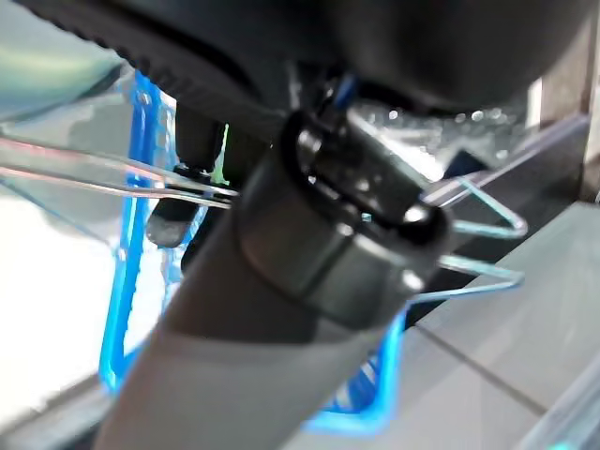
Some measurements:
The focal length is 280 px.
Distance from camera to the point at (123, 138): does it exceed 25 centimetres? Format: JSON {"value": true}
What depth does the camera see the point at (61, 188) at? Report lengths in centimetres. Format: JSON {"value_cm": 45.3}
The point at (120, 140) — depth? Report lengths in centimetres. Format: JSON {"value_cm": 46.1}
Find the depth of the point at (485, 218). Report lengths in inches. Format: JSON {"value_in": 30.6}
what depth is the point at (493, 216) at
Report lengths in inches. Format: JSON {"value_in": 31.1}
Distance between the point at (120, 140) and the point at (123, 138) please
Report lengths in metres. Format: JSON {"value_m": 0.006}
